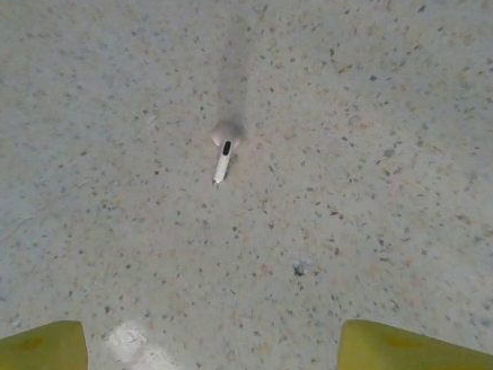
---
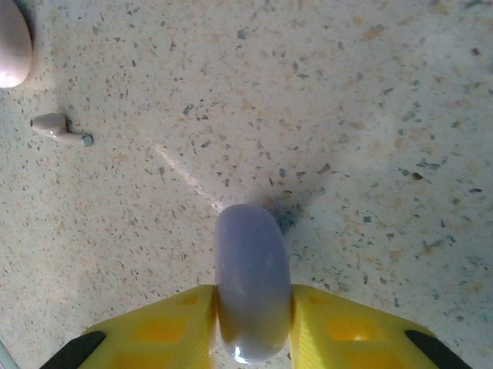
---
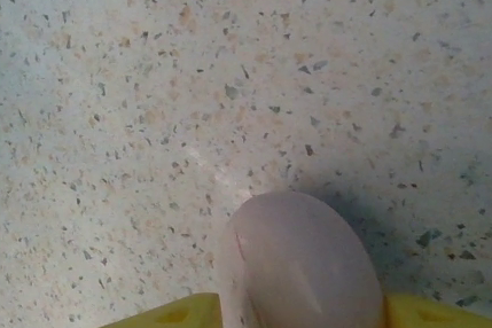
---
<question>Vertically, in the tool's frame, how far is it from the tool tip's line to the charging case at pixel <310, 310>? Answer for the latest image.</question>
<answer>Up: 12 mm</answer>
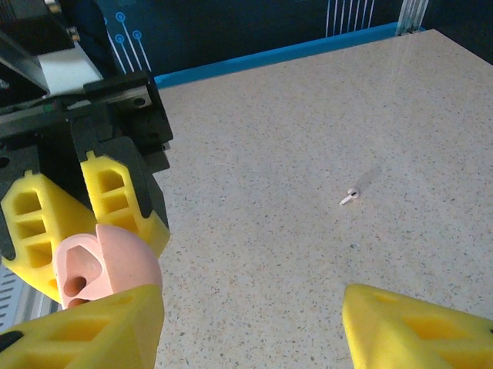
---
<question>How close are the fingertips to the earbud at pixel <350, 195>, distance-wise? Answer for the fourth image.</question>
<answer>340 mm</answer>
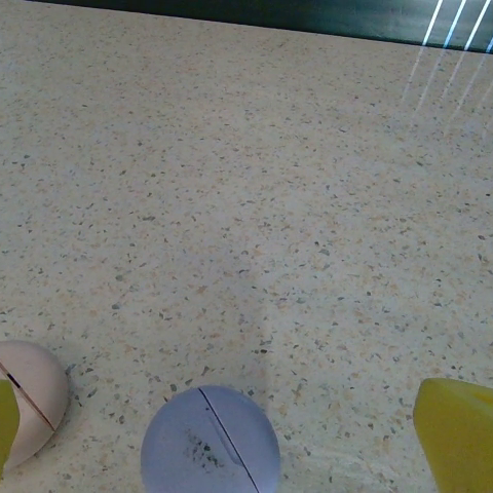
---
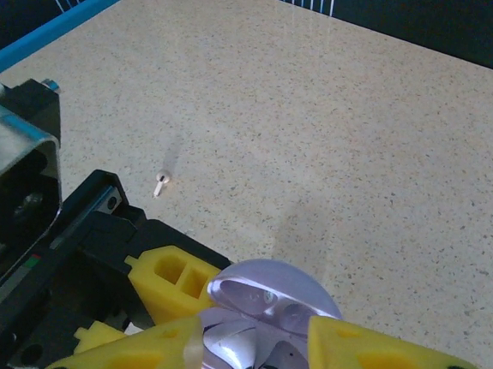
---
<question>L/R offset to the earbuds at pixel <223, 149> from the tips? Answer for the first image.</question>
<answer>Right: 8 mm</answer>
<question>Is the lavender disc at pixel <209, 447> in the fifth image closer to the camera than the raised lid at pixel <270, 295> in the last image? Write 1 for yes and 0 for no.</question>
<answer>0</answer>
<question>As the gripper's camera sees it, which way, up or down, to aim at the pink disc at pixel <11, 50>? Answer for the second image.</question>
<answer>Up</answer>
